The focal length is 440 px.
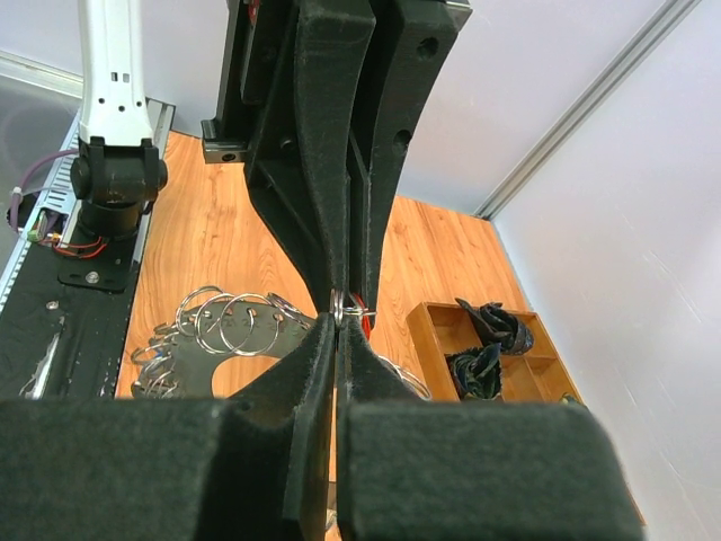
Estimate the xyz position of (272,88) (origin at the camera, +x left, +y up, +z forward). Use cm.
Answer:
(2.9, 6.1, 14.8)

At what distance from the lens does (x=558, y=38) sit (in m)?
0.767

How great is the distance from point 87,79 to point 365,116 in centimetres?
40.2

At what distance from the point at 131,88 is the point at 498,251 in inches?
30.37

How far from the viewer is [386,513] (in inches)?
1.13

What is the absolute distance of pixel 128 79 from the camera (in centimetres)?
43.2

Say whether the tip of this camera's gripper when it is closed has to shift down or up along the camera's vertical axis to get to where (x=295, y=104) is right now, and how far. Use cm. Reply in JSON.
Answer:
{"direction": "up", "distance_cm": 7.0}

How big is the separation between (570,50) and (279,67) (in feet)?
2.740

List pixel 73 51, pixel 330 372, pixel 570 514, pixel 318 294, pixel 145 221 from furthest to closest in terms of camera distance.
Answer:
pixel 73 51
pixel 145 221
pixel 318 294
pixel 330 372
pixel 570 514

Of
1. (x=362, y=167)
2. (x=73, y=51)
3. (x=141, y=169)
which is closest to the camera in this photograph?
(x=362, y=167)

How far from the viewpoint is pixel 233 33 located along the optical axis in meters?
0.145

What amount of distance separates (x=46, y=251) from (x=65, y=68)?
369 millimetres

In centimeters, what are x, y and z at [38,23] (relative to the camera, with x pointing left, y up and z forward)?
(46.9, 36.0, 64.0)

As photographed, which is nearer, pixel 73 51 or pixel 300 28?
pixel 300 28

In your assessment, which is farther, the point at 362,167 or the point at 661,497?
the point at 661,497

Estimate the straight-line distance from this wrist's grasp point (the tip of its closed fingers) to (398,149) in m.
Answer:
0.067

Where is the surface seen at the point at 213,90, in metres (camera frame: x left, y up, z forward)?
(0.250, 0.307, 0.757)

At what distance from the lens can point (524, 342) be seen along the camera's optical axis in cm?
67.5

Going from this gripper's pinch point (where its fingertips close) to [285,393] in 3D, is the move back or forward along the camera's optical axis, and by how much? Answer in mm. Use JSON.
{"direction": "back", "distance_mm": 68}

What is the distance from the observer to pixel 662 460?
642 millimetres

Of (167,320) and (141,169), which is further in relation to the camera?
(167,320)

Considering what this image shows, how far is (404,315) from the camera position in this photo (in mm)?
713

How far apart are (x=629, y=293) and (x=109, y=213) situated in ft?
2.581

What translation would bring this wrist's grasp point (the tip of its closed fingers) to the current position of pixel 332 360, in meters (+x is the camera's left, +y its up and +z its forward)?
(0.000, -0.003, -0.040)

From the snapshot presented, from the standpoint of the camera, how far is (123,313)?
1.649 feet

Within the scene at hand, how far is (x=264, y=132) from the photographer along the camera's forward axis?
0.162 metres

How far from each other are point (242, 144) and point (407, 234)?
682 mm
